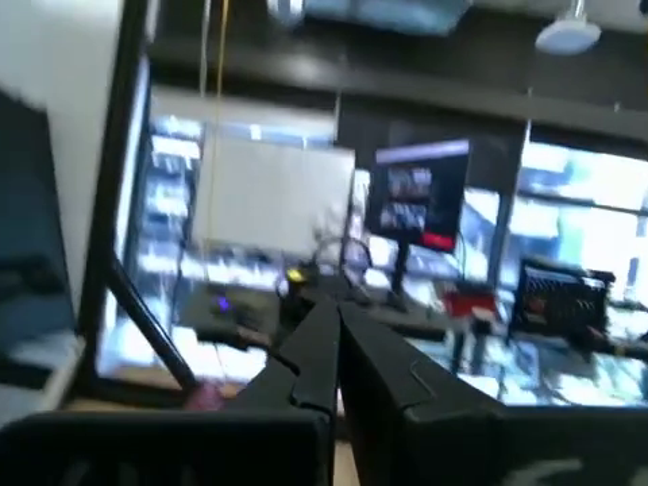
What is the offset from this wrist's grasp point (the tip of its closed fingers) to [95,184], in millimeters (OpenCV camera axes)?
(-377, -114, 578)

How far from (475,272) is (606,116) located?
1557mm

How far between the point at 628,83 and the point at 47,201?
14.940ft

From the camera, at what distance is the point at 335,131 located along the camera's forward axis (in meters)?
3.537

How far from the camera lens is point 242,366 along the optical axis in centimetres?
105.2

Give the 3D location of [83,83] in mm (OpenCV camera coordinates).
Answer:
(-1776, -1179, 3100)

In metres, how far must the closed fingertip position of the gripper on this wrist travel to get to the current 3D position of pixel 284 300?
0.575

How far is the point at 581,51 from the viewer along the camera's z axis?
3.430 m

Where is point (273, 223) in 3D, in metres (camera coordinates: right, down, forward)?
(-0.425, -0.163, 3.627)

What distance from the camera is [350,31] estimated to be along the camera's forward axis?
3387mm

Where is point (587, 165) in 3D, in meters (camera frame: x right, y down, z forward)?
(2.069, -0.610, 3.537)

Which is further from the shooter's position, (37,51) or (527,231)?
(527,231)

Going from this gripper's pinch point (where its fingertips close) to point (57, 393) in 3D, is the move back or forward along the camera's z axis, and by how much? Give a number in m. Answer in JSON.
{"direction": "forward", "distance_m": 0.548}

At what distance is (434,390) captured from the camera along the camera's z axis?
0.206ft

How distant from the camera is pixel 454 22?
3183 mm

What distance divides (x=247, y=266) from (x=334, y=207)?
0.871 metres

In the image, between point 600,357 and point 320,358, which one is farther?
point 600,357

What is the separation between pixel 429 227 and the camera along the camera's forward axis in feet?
4.258

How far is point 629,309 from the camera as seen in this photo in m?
3.491

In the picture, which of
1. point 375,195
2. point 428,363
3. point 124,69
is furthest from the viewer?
point 375,195

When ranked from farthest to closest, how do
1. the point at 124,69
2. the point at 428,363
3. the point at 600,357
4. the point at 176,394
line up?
the point at 600,357
the point at 176,394
the point at 124,69
the point at 428,363

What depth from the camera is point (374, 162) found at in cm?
167.7

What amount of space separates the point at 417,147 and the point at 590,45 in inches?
113.16

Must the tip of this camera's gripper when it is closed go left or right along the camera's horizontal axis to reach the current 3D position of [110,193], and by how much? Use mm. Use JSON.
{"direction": "left", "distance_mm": 355}

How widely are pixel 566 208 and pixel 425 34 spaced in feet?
5.769

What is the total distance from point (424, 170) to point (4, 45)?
2995mm
